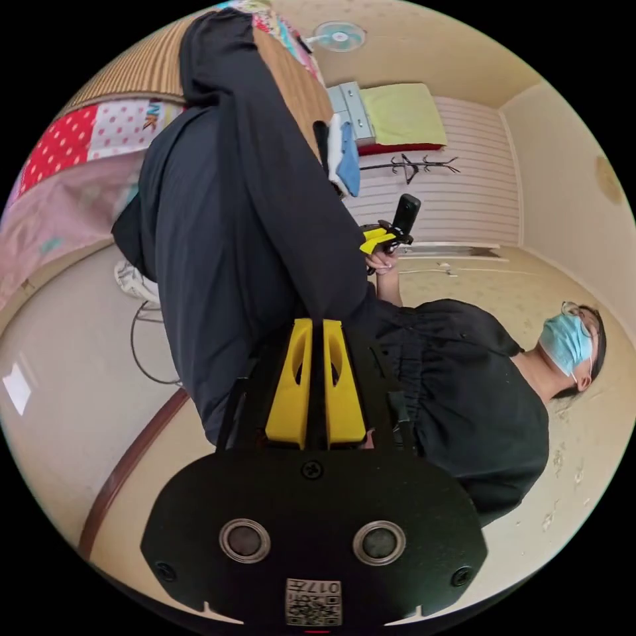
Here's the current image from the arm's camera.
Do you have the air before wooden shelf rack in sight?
nope
Where in the image can you see the coat rack? Don't guess: give "NOT_FOUND" if it isn't shown.
column 411, row 166
